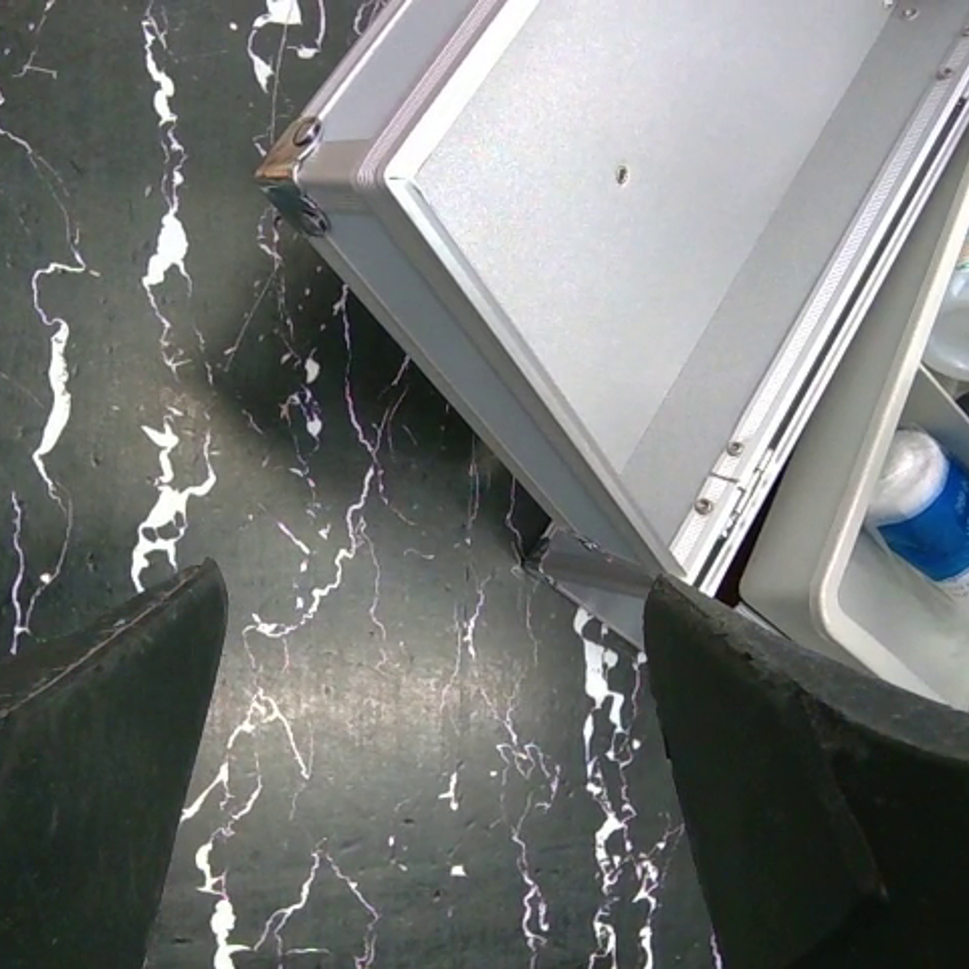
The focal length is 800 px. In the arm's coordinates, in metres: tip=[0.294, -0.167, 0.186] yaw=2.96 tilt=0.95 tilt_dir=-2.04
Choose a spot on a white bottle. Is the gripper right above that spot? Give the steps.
White bottle: pixel (935, 515)
Spot straight below the gripper: (278, 547)
Offset right in the picture ≈ 0.186 m
Offset up in the picture ≈ 0.014 m
Picture right, in the arm's axes = (cos(yaw), sin(yaw)) = (cos(2.96), sin(2.96)) = (-0.984, 0.181)
Picture up, in the arm's axes = (-sin(yaw), cos(yaw)) = (-0.181, -0.984)
Move = offset right × picture right + offset up × picture up = 0.186 × (-0.984, 0.181) + 0.014 × (-0.181, -0.984) = (-0.186, 0.020) m
New position = tip + move = (0.294, -0.167) + (-0.186, 0.020) = (0.108, -0.147) m
Length of the move = √((-0.186)² + 0.020²) = 0.187 m
Lined up (within 0.02 m)? 0.187 ≥ 0.02, so no
